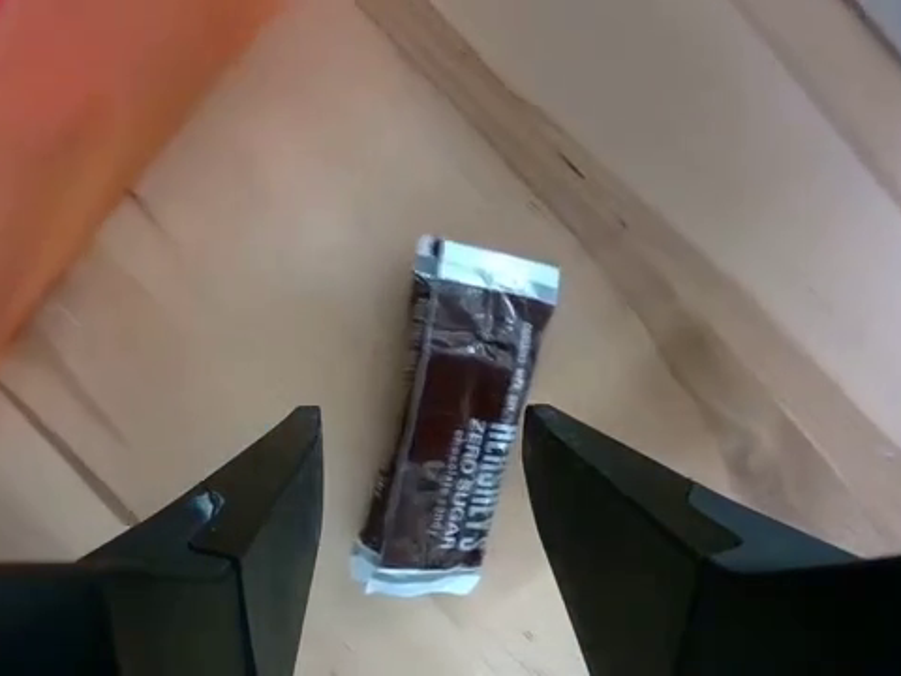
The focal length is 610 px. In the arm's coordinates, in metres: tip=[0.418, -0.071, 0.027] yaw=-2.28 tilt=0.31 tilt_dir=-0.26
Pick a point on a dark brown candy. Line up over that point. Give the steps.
Dark brown candy: pixel (458, 408)
Going straight down, the gripper lands at: (444, 419)
Gap right in the picture ≈ 0.003 m
Gap up in the picture ≈ 0.003 m
Picture right, in the arm's axes = (cos(yaw), sin(yaw)) = (cos(-2.28), sin(-2.28)) = (-0.651, -0.759)
Picture up, in the arm's axes = (-sin(yaw), cos(yaw)) = (0.759, -0.651)
Move = gap right × picture right + gap up × picture up = 0.003 × (-0.651, -0.759) + 0.003 × (0.759, -0.651) = (0.000, -0.004) m
New position = tip + move = (0.418, -0.071) + (0.000, -0.004) = (0.418, -0.075) m
Length of the move = √(0.000² + (-0.004)²) = 0.004 m
Lined up before moving (within 0.02 m)? 0.004 < 0.02, so yes
